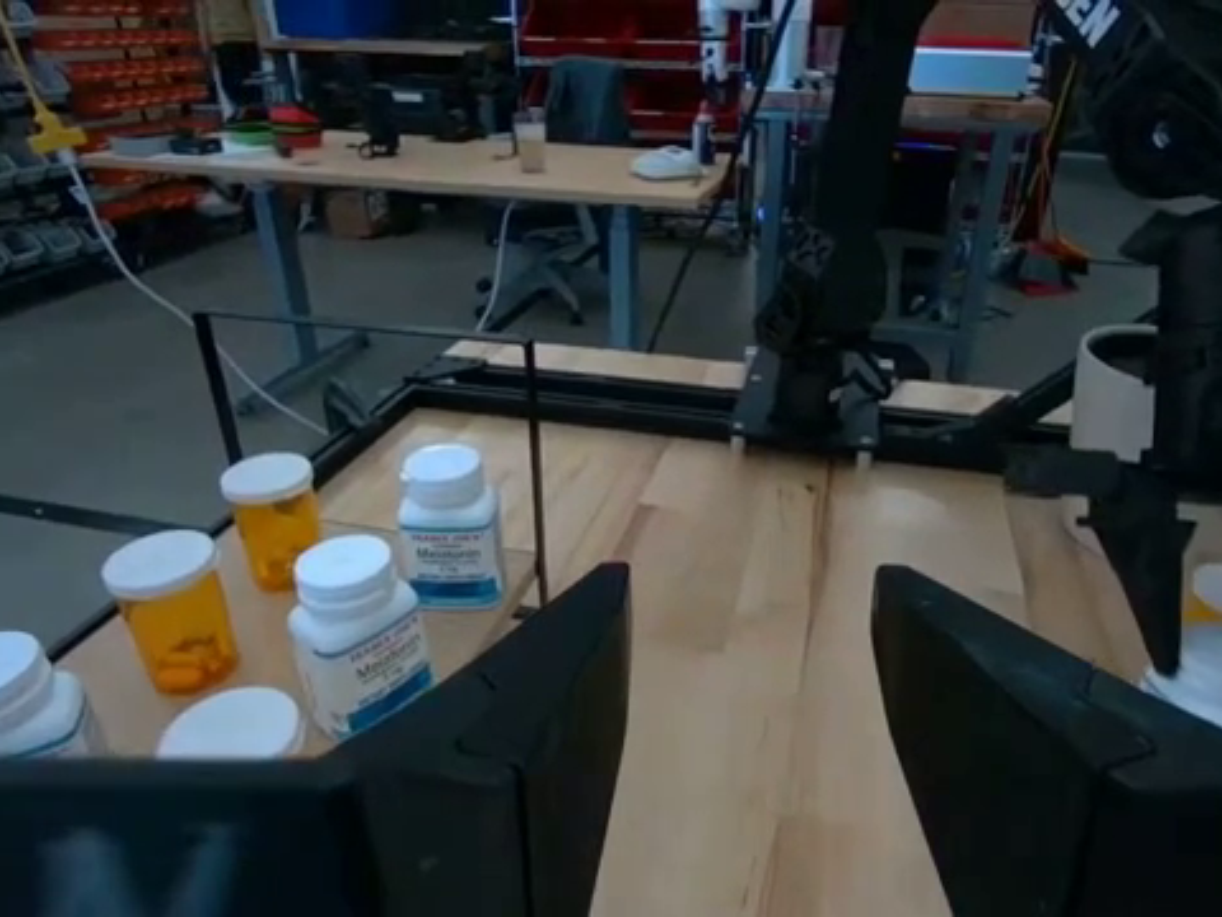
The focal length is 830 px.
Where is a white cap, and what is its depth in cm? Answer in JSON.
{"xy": [240, 724], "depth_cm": 28.9}
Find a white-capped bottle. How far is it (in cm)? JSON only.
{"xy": [449, 497], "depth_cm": 41.3}
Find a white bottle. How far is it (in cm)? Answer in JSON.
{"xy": [355, 620], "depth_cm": 34.4}
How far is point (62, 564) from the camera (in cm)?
193.5
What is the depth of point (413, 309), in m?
3.56
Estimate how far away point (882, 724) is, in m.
0.45
